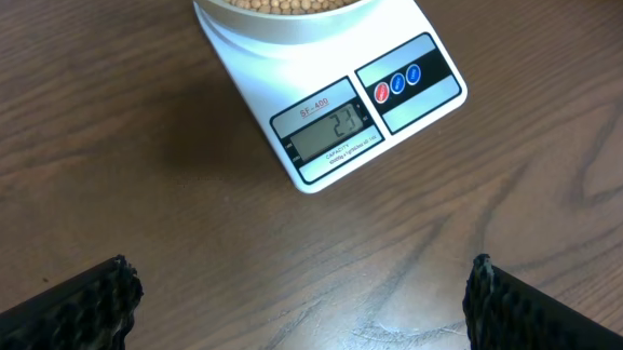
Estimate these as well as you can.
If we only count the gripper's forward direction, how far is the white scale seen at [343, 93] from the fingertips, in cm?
It's 18.1 cm.

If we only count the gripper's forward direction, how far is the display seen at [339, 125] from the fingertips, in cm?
It's 16.8 cm.

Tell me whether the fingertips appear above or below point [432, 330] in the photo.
The fingertips appear above point [432, 330] in the photo.

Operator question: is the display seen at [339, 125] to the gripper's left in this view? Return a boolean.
false

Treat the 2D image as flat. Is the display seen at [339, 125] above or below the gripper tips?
In the 2D image, the display seen at [339, 125] is above the gripper tips.

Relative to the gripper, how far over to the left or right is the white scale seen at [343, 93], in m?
Probably 0.028 m right.

